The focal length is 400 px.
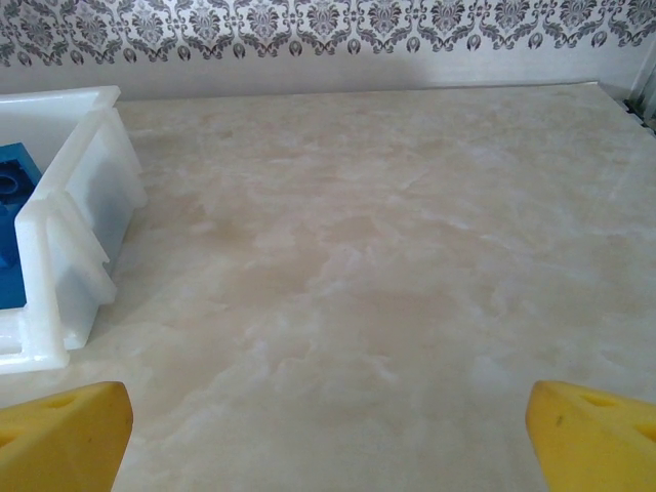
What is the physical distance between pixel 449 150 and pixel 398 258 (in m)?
0.136

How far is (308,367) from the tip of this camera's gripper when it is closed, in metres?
0.110

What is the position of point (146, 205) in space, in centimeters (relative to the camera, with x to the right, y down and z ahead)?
(-13.8, -3.4, 30.4)

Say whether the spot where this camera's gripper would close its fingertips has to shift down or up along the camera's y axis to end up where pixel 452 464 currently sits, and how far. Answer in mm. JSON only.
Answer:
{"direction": "down", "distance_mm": 53}

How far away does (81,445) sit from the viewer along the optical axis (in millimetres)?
76

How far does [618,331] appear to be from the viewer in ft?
0.673

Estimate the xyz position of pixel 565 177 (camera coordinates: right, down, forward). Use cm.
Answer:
(17.8, -5.5, 30.1)

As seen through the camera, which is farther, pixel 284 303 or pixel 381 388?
pixel 284 303

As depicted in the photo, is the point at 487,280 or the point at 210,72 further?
the point at 210,72

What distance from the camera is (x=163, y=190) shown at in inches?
12.48

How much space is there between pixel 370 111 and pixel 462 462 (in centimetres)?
31.9

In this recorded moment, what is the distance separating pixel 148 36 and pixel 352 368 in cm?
39.9

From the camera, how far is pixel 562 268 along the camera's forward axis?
9.35 inches

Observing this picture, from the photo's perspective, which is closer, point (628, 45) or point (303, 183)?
point (303, 183)

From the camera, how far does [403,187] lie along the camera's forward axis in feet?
0.994

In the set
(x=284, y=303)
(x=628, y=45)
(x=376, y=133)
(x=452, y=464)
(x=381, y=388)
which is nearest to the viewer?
(x=452, y=464)

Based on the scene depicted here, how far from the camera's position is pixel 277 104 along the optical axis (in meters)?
0.415

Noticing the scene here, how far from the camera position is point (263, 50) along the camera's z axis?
0.414 meters

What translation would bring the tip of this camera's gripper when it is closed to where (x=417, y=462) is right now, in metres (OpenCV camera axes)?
(0.037, 0.053, 0.073)

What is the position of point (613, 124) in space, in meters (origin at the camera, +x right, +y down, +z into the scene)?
(0.252, -0.111, 0.353)

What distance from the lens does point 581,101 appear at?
385 mm

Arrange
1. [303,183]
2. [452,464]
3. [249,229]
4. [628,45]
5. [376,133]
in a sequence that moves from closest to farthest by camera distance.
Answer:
1. [452,464]
2. [249,229]
3. [303,183]
4. [376,133]
5. [628,45]

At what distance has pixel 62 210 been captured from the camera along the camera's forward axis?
188 millimetres

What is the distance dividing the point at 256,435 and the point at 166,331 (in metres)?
0.080

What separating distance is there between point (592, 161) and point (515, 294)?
0.166 m

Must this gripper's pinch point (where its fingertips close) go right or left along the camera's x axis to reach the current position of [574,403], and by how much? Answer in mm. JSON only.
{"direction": "right", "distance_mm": 47}

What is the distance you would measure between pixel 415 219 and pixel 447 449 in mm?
149
